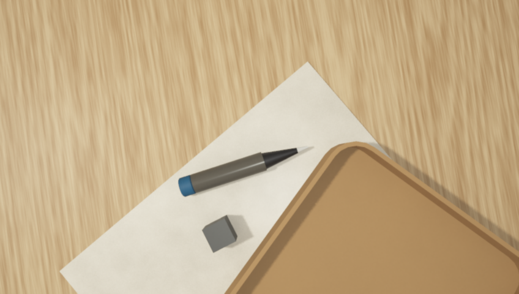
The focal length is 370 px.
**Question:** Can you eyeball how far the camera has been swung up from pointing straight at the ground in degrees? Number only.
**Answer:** 2

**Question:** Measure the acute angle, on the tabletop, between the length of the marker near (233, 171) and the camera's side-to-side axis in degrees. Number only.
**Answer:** 18

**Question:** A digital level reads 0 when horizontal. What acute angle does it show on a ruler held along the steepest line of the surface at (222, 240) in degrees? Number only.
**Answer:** 0

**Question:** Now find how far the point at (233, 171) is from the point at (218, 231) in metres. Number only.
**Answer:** 0.048

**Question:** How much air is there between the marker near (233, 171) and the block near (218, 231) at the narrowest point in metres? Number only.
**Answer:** 0.025

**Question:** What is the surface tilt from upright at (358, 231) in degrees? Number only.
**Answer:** 90

